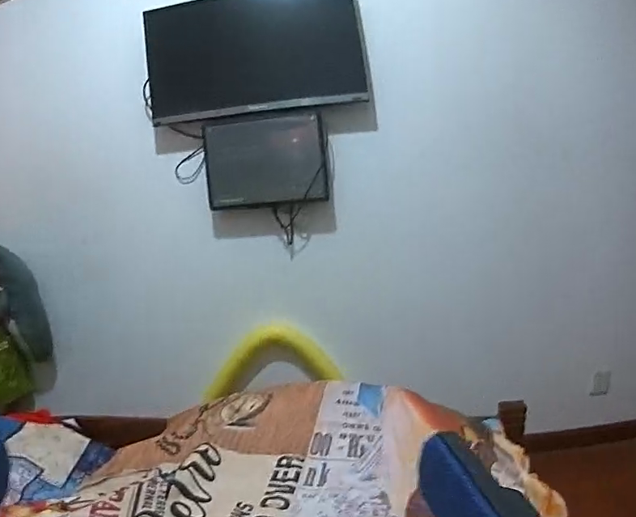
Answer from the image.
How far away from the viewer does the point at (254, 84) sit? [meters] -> 1.56
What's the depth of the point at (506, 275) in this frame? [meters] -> 1.66
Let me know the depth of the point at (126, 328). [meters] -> 1.74
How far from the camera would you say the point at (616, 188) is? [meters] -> 1.60
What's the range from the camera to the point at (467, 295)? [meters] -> 1.67
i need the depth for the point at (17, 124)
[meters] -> 1.69
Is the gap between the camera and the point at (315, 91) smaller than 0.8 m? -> nope
